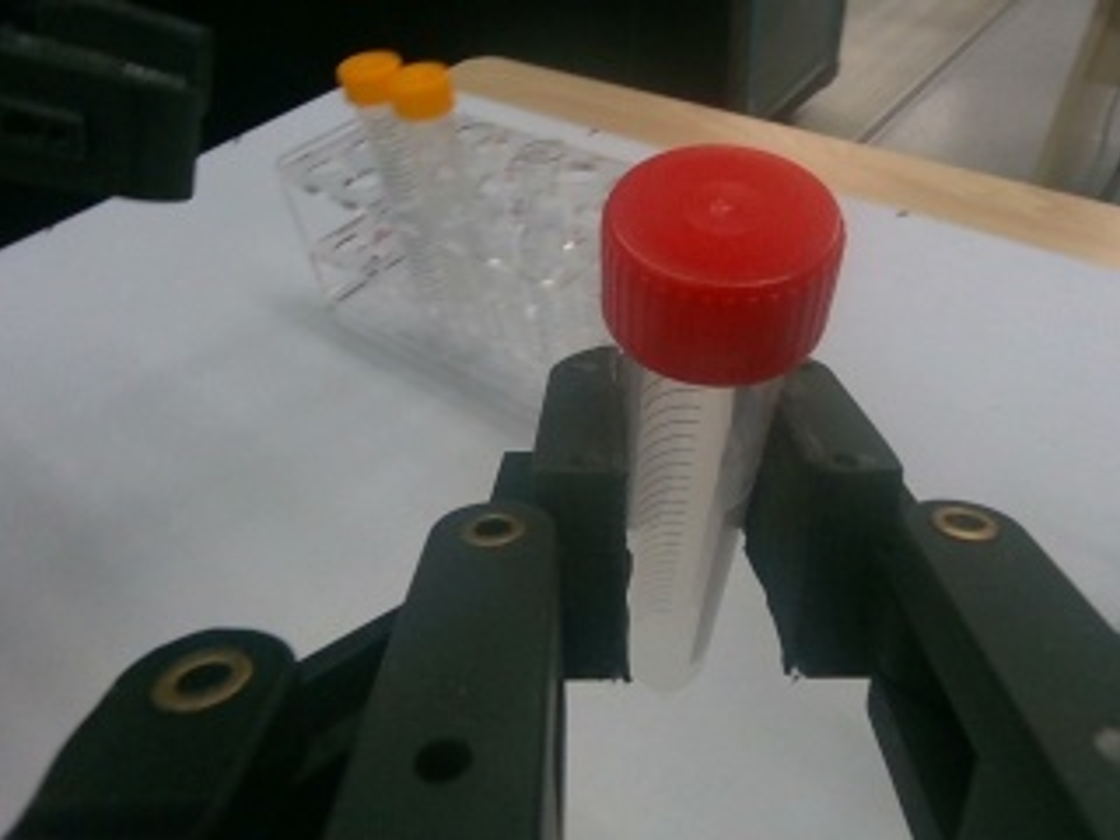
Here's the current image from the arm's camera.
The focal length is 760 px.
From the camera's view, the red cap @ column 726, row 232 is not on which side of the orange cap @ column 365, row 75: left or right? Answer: Left
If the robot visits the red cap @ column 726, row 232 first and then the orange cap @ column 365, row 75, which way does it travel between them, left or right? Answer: Left
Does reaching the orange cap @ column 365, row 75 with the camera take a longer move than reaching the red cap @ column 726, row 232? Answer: Yes
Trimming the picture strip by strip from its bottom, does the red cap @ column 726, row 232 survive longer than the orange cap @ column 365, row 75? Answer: No
